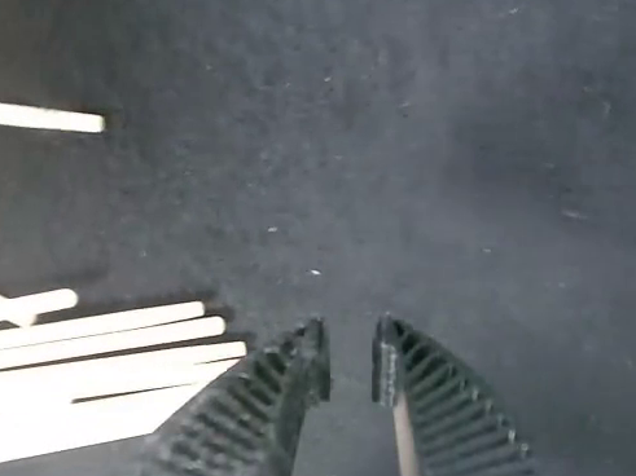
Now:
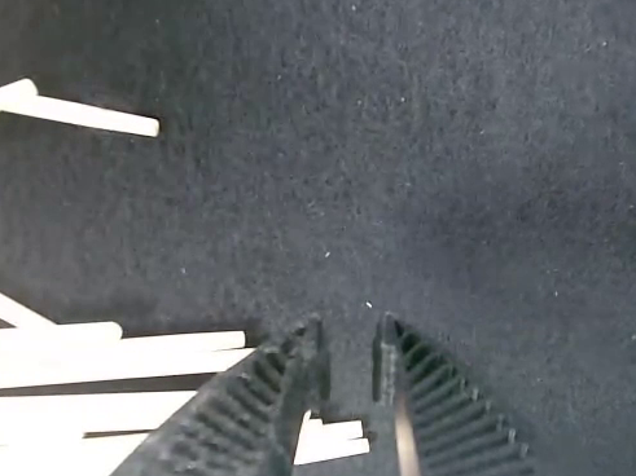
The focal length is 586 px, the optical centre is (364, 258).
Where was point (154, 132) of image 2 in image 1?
[99, 128]
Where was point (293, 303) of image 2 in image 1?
[246, 275]
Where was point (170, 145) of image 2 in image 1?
[115, 139]
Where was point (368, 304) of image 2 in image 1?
[316, 272]
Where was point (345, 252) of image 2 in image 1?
[290, 226]
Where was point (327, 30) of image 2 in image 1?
[248, 17]
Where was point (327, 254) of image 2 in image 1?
[272, 229]
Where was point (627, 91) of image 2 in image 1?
[538, 54]
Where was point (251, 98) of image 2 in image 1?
[185, 89]
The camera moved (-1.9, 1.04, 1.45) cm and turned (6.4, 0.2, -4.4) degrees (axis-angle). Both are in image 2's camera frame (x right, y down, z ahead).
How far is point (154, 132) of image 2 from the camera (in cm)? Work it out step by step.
Same point in image 1: (99, 128)
Lens distortion: small
Corrected for the turn = (99, 128) rotated by (-6.4, -0.2, 4.4) degrees = (110, 176)
Shift in x = 110 - 154 = -44 px
Pixels from centre = 110 - 364 = -254 px
Depth = (focal length * move right - pixels from centre * move ahead) / shift = (586 * (-1.9) - (-254) * 1.45) / (-44) = (-1113.4 - (-368.3)) / (-44) = -745.1 / (-44) = 16.9 cm
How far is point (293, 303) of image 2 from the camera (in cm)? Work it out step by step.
Same point in image 1: (246, 275)
Lens distortion: small
Corrected for the turn = (246, 275) rotated by (-6.4, -0.2, 4.4) degrees = (239, 332)
Shift in x = 239 - 293 = -54 px
Pixels from centre = 239 - 364 = -125 px
Depth = (focal length * move right - pixels from centre * move ahead) / shift = (586 * (-1.9) - (-125) * 1.45) / (-54) = (-1113.4 - (-181.25)) / (-54) = -932.15 / (-54) = 17.3 cm
